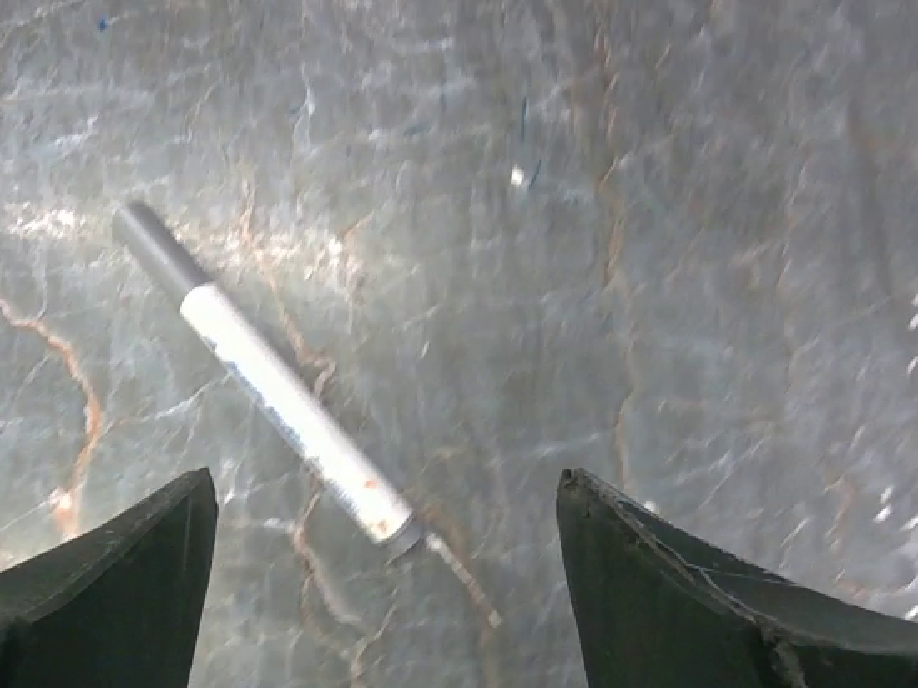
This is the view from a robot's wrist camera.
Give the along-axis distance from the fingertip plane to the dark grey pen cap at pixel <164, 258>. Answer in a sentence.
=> To be level with the dark grey pen cap at pixel <164, 258>, the gripper must still advance 8.1 centimeters.
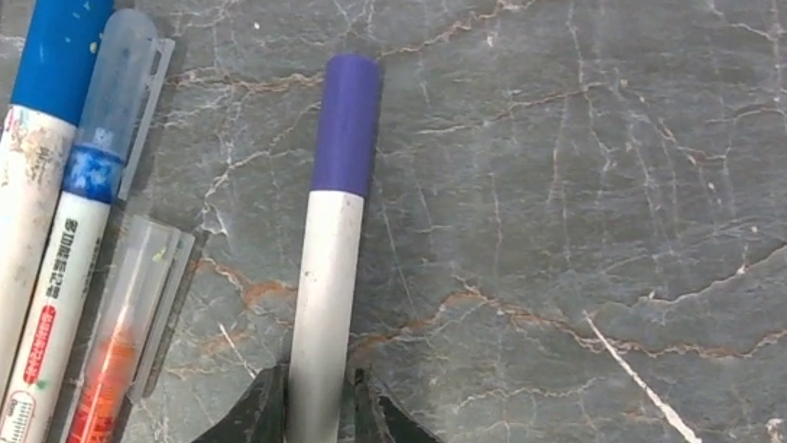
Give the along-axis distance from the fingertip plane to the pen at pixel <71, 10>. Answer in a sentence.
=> To be level with the pen at pixel <71, 10>, the gripper must still advance 5.3 centimeters.
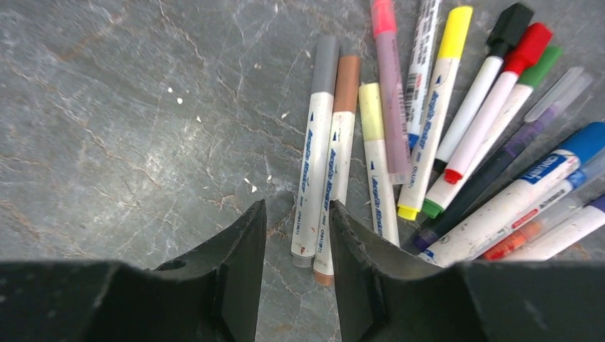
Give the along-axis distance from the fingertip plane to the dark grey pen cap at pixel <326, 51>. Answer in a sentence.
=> To be level with the dark grey pen cap at pixel <326, 51>, the gripper must still advance 7.2 centimeters.
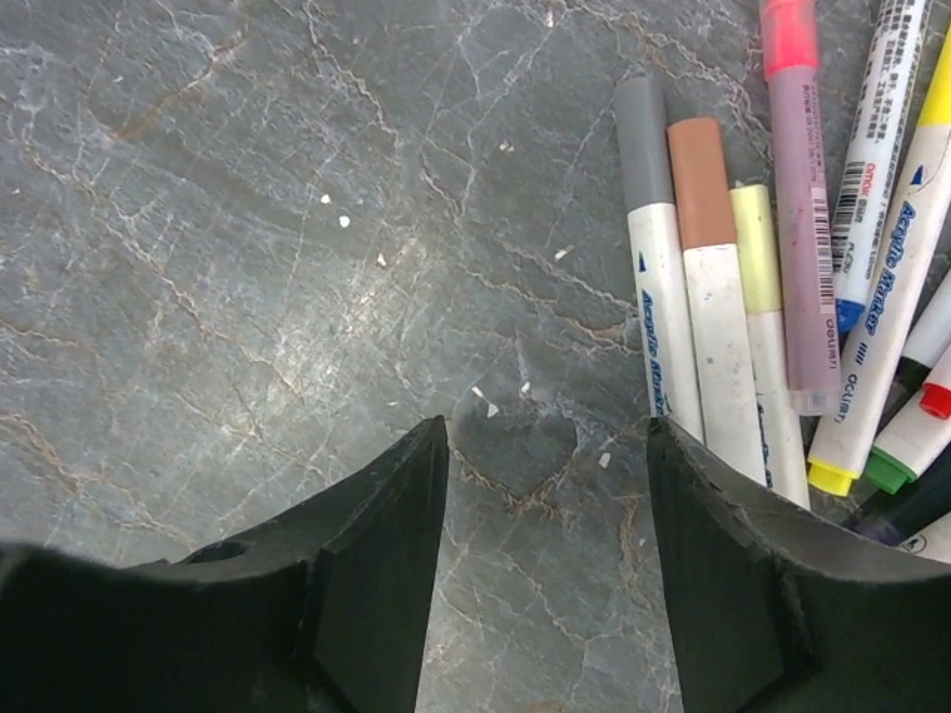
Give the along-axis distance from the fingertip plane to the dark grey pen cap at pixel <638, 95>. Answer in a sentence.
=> To be level with the dark grey pen cap at pixel <638, 95>, the gripper must still advance 6.3 centimeters.
